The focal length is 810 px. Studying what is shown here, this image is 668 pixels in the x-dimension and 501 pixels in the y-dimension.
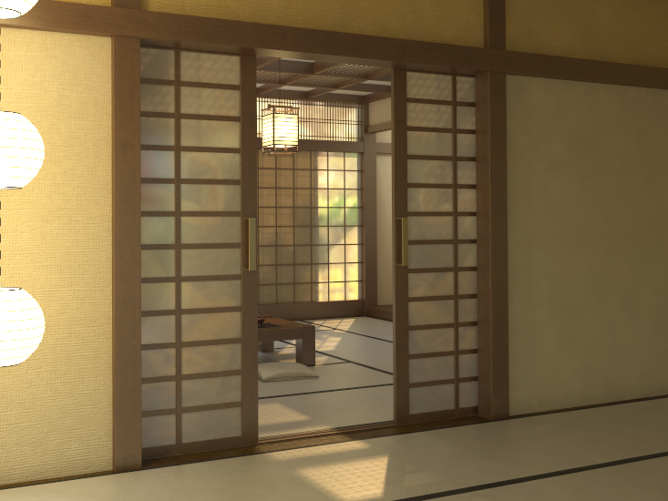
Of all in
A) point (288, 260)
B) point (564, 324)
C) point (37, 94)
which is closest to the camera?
point (37, 94)

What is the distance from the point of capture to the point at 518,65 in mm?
5290

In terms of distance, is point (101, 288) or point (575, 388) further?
point (575, 388)

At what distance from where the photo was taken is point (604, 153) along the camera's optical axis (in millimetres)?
5773

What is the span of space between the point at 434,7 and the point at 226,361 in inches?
99.2

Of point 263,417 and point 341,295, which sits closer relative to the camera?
point 263,417

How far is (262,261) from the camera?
10356 mm

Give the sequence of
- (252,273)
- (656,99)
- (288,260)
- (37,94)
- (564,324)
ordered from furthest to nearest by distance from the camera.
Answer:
(288,260)
(656,99)
(564,324)
(252,273)
(37,94)

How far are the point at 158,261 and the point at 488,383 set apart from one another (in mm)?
2293

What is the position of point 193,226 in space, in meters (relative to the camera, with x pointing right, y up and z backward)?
(-0.78, 0.13, -4.45)

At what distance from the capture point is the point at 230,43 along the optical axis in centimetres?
431

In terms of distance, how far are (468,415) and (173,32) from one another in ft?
10.0

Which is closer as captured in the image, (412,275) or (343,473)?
(343,473)

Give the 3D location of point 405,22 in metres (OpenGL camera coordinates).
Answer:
(0.44, 1.40, -4.94)

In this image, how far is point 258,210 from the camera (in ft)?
33.8

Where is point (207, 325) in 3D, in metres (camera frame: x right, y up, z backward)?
(-0.71, -0.42, -4.51)

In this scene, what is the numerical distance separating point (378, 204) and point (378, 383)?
5.08m

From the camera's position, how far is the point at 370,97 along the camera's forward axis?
1079cm

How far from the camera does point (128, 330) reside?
13.5 feet

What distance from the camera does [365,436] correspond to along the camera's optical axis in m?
4.85

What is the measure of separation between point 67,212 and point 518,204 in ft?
9.59

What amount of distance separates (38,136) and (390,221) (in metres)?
8.31

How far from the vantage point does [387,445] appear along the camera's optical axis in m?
4.62
